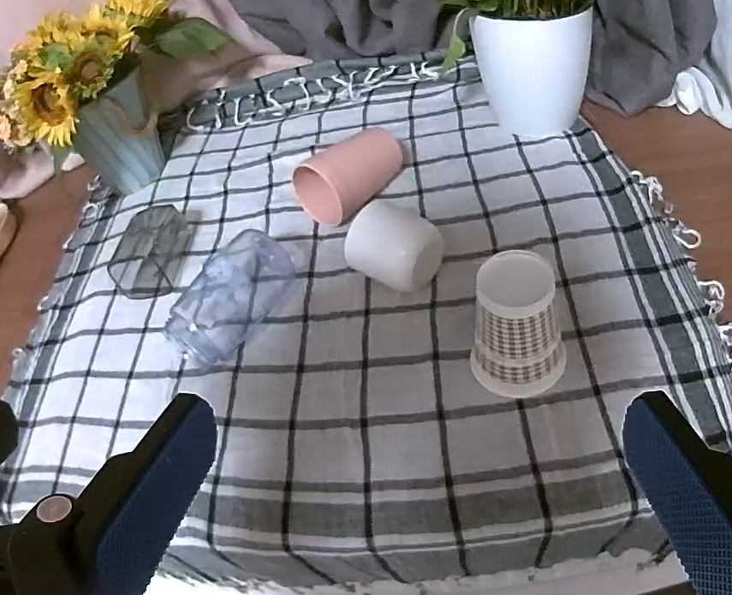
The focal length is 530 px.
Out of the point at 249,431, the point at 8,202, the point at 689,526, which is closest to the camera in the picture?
the point at 689,526

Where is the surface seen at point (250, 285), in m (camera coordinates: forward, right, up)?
(0.452, -0.101, 0.009)

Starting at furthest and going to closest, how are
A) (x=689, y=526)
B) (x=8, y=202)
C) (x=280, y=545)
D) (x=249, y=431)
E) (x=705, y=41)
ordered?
(x=8, y=202) → (x=705, y=41) → (x=249, y=431) → (x=280, y=545) → (x=689, y=526)

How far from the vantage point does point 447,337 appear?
1.388ft

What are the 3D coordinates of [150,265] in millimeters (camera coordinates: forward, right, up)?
(570, -248, 32)

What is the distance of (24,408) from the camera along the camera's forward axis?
1.554 feet

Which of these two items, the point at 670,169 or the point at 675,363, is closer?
the point at 675,363

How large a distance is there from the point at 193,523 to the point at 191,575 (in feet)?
0.264

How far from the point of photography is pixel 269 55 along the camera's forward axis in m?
0.738

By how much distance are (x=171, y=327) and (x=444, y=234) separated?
265 mm

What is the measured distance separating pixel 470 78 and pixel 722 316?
1.543 feet

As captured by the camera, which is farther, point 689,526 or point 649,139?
point 649,139

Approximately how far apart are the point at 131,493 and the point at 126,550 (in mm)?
11

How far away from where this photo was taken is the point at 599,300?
40.6 cm

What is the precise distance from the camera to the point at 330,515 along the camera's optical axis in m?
0.348

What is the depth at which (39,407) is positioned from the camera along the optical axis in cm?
47.1

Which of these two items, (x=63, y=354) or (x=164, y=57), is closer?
(x=63, y=354)

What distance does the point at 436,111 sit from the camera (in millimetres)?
646

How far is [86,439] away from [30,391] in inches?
4.84

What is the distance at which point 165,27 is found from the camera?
1.989ft

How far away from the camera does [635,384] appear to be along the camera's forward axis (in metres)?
0.351

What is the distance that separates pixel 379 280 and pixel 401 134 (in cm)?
25.5

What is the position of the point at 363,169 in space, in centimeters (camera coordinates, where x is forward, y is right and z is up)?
(51.9, -0.3, 12.7)
